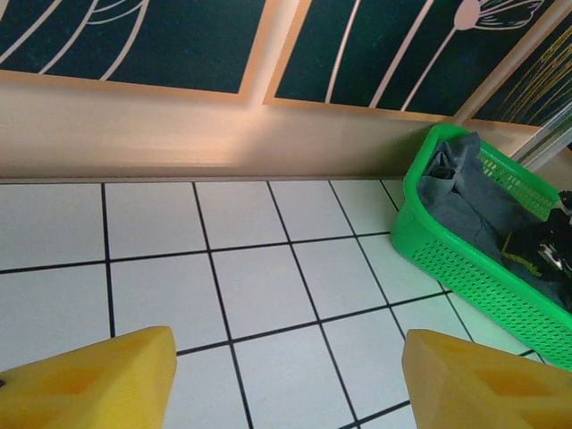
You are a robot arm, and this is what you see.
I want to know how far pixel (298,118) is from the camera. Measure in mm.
About 437 millimeters.
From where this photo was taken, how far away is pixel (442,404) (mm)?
Maybe 72 millimeters.
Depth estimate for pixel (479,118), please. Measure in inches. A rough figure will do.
Estimated at 22 inches.
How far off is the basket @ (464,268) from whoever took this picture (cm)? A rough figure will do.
I'd say 42 centimeters.
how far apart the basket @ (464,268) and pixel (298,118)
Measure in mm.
Best guess: 270 millimeters.
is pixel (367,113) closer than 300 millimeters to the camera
No.
